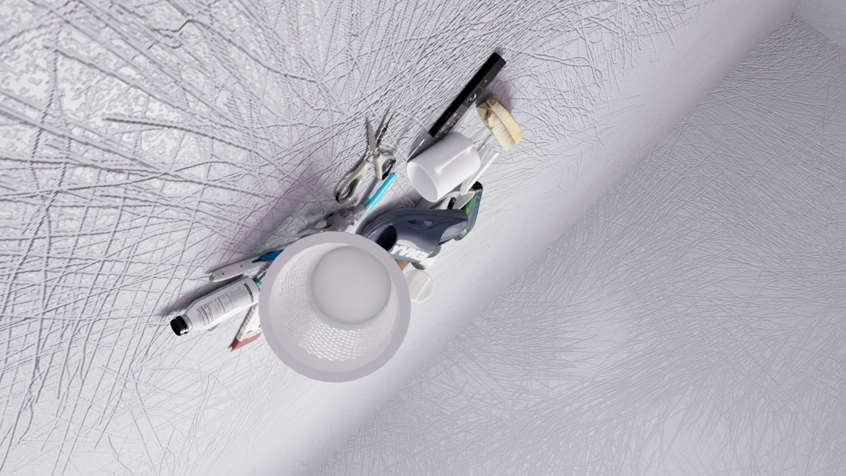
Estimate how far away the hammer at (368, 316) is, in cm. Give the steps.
Opposite edges: (359, 247), (359, 369)
Actual span across the view: about 25.9 cm
Apparent span = 369 - 247 = 122 px
Focal length: about 610 px
Depth = focal length * actual span / apparent span = 610 * 25.9 / 122 = 129.5 cm
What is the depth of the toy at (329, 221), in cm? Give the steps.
Opposite edges: (299, 233), (364, 214)
Actual span across the view: about 9.9 cm
Apparent span = sqrt((364 - 299)^2 + (233 - 214)^2) = 68 px
Depth = focal length * actual span / apparent span = 610 * 9.9 / 68 = 88.8 cm
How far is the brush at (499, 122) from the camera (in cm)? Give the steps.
Opposite edges: (482, 99), (516, 144)
Actual span across the view: about 9.3 cm
Apparent span = sqrt((516 - 482)^2 + (144 - 99)^2) = 56 px
Depth = focal length * actual span / apparent span = 610 * 9.3 / 56 = 101.3 cm
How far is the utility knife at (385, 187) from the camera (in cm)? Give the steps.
Opposite edges: (418, 146), (360, 221)
Actual span across the view: about 14.0 cm
Apparent span = sqrt((418 - 360)^2 + (221 - 146)^2) = 95 px
Depth = focal length * actual span / apparent span = 610 * 14.0 / 95 = 89.9 cm
